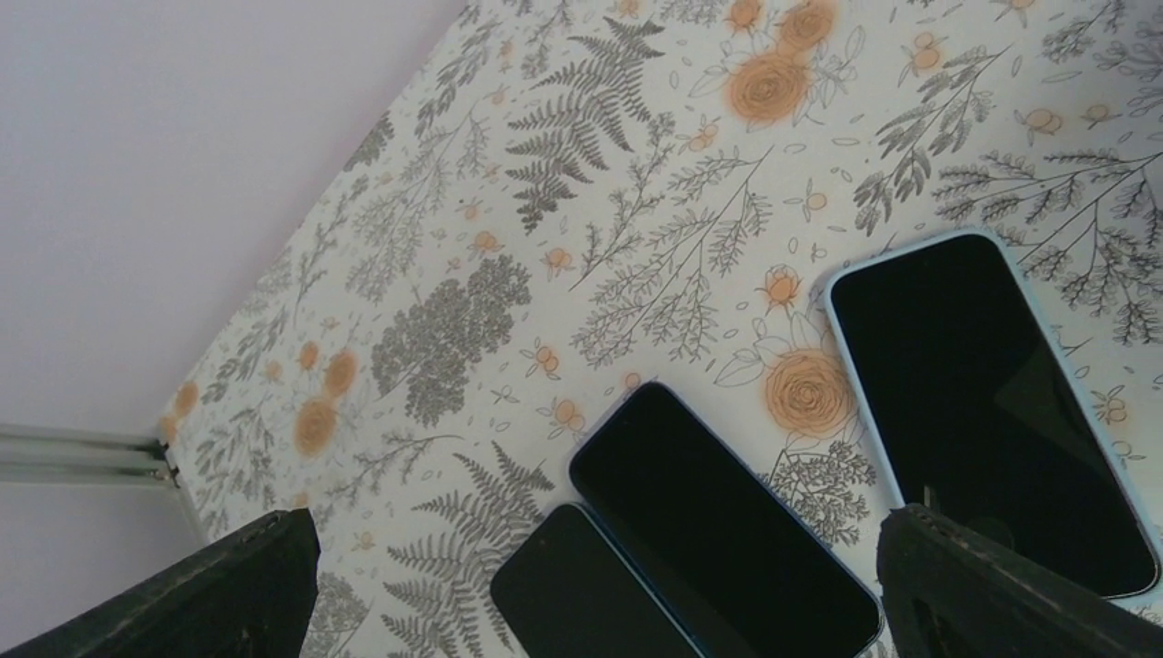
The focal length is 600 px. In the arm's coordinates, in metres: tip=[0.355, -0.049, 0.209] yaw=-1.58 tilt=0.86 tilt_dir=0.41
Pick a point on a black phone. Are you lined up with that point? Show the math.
Black phone: at (579, 609)
Spot straight below the gripper: (786, 531)
Error right in the picture ≈ -0.102 m
Error up in the picture ≈ -0.036 m
Picture right, in the arm's axes = (cos(yaw), sin(yaw)) = (cos(-1.58), sin(-1.58)) = (-0.009, -1.000)
Picture up, in the arm's axes = (-sin(yaw), cos(yaw)) = (1.000, -0.009)
Move = error right × picture right + error up × picture up = -0.102 × (-0.009, -1.000) + (-0.036) × (1.000, -0.009) = (-0.035, 0.102) m
New position = tip + move = (0.355, -0.049) + (-0.035, 0.102) = (0.320, 0.053) m
Length of the move = √((-0.035)² + 0.102²) = 0.108 m
Lined up (within 0.02 m)? 0.108 ≥ 0.02, so no
